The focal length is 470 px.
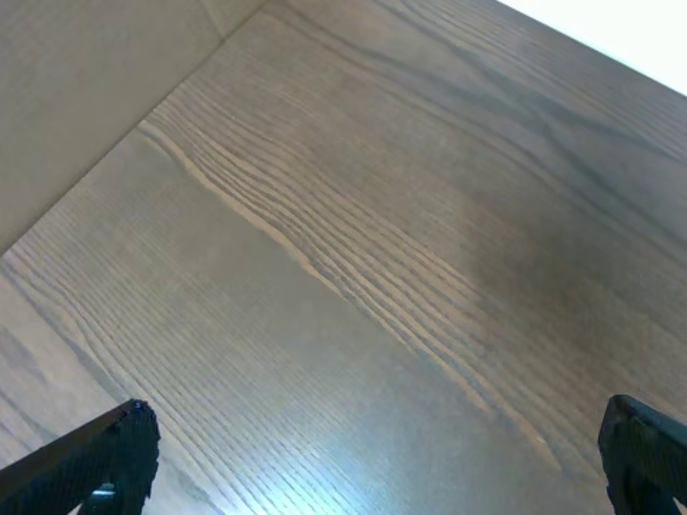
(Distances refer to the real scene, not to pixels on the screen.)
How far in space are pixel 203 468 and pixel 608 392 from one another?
1.079 feet

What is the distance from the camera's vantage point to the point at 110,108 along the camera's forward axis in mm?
476

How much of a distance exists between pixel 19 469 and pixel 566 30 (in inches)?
21.59

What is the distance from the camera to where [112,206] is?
47.6 centimetres

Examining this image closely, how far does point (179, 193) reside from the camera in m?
0.470

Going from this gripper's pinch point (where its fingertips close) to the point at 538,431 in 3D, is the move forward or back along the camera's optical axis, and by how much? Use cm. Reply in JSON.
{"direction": "forward", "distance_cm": 25.6}

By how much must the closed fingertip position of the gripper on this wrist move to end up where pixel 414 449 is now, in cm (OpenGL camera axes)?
(5.1, -11.7, -26.6)

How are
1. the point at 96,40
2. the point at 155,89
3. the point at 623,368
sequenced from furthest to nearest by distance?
the point at 155,89 > the point at 96,40 > the point at 623,368

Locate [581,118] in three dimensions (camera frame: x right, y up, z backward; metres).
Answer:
(0.229, 0.134, -0.432)

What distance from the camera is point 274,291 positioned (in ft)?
1.383

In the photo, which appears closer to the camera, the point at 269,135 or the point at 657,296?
the point at 657,296

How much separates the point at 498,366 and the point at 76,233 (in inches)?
16.46

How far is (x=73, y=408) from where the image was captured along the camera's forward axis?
1.357ft

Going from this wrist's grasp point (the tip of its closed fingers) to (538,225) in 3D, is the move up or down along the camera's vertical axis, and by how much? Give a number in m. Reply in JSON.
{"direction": "up", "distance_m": 0.062}

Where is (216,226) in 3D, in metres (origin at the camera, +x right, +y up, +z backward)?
(-0.121, 0.029, -0.452)

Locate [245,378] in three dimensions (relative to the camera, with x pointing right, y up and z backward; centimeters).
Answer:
(-8.3, -10.3, -39.9)

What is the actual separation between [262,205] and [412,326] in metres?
0.184

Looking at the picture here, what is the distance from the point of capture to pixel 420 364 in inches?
15.01

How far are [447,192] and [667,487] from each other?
0.376m

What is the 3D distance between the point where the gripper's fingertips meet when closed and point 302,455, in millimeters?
306

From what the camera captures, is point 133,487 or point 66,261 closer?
point 133,487

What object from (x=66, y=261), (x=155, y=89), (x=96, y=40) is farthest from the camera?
(x=155, y=89)

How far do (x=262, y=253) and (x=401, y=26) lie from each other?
11.41 inches

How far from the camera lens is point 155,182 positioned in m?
0.478

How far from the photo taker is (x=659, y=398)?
0.345 meters

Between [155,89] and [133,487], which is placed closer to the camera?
[133,487]

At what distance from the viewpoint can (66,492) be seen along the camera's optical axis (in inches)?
2.93
